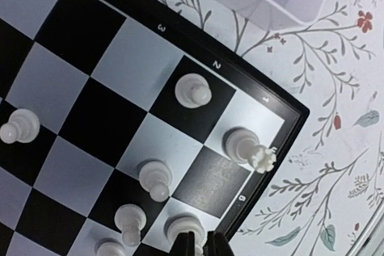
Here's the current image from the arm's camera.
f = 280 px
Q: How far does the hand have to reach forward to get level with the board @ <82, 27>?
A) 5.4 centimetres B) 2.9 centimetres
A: A
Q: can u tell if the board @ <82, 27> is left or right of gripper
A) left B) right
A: A
